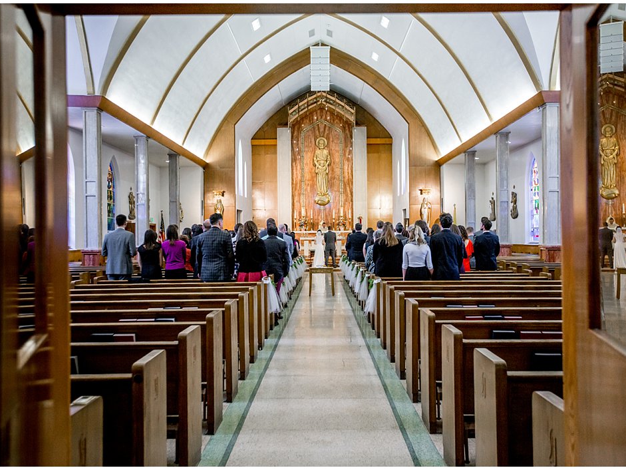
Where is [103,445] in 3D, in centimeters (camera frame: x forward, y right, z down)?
(242, -90, 91)

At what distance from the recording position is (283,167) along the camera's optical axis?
23453 millimetres

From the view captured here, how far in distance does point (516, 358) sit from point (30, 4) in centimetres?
267

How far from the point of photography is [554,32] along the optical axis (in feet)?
34.2

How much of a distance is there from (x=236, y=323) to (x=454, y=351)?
7.21 feet

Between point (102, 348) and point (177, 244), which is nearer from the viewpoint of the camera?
point (102, 348)

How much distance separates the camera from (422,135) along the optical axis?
64.5 feet

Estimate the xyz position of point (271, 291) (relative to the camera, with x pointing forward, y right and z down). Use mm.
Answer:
(7202, -539, 732)

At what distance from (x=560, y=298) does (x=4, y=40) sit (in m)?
4.62

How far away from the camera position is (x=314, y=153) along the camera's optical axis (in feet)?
76.3

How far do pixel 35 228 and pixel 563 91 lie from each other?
69.7 inches

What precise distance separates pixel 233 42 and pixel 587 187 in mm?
14792

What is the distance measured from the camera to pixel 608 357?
1.58m

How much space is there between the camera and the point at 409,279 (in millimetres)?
6558

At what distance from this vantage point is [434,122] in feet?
60.9

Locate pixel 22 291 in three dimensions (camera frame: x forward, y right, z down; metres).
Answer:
(4.94, -2.55, 0.49)

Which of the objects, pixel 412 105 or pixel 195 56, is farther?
pixel 412 105

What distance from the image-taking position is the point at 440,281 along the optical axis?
614 centimetres

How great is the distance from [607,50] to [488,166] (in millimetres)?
12256

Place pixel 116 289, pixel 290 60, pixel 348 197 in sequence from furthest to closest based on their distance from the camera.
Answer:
1. pixel 348 197
2. pixel 290 60
3. pixel 116 289

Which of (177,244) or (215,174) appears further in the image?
(215,174)

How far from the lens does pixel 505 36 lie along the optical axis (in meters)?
11.7

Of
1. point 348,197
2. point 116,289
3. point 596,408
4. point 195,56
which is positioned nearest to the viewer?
point 596,408
